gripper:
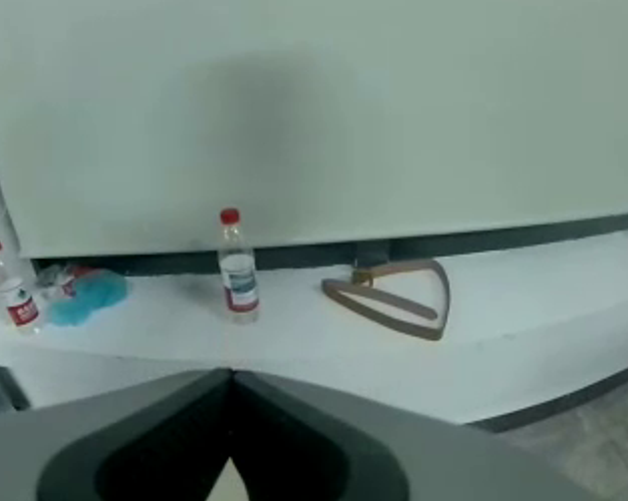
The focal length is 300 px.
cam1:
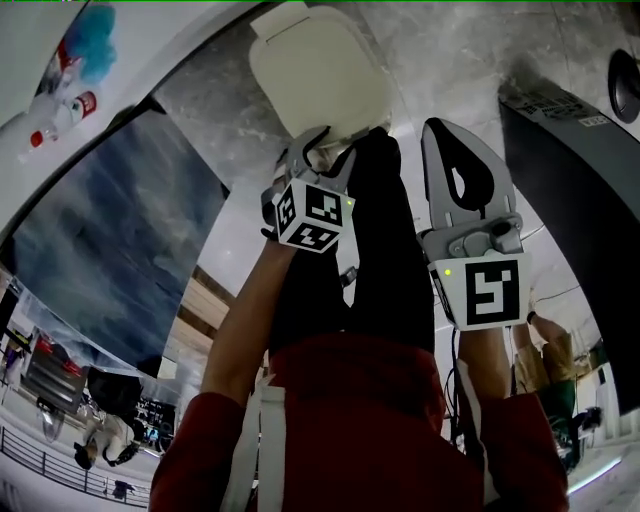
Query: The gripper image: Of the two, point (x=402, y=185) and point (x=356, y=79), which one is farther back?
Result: point (x=402, y=185)
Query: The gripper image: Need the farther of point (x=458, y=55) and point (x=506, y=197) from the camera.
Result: point (x=506, y=197)
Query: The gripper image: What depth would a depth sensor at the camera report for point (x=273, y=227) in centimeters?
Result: 60.9
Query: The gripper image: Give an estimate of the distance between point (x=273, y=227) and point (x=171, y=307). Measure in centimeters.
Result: 28.8
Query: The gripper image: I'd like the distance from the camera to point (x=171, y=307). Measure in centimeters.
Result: 60.8
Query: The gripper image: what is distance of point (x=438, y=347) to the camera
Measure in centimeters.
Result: 52.6
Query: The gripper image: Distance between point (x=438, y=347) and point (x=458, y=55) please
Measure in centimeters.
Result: 52.3
